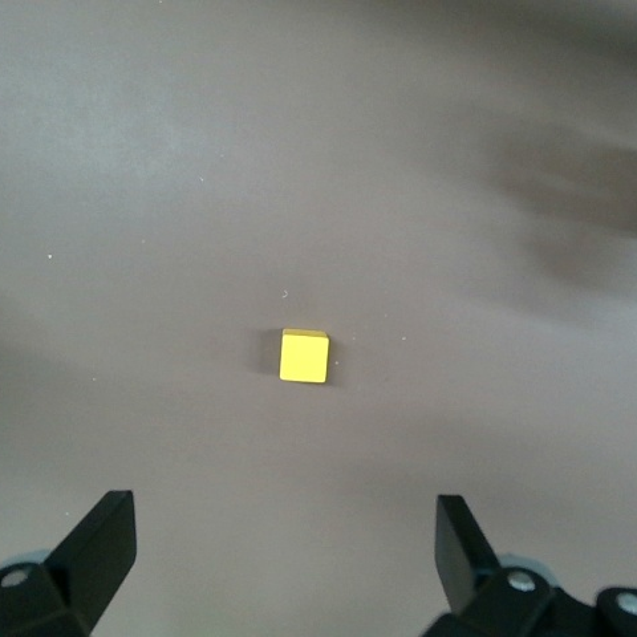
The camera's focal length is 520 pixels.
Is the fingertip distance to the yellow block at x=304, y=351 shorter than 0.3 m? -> No.
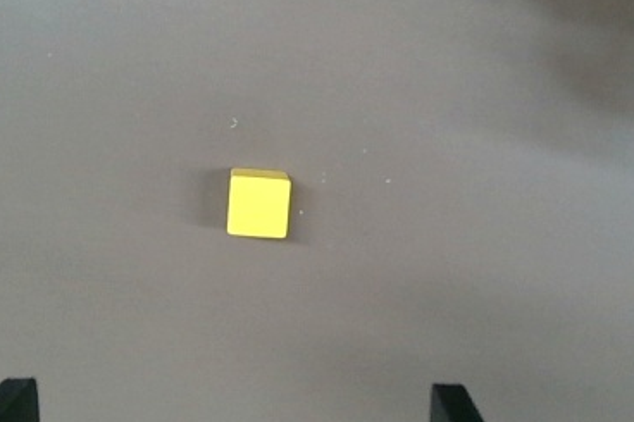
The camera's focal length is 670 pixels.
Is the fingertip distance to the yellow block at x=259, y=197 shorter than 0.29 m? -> No.
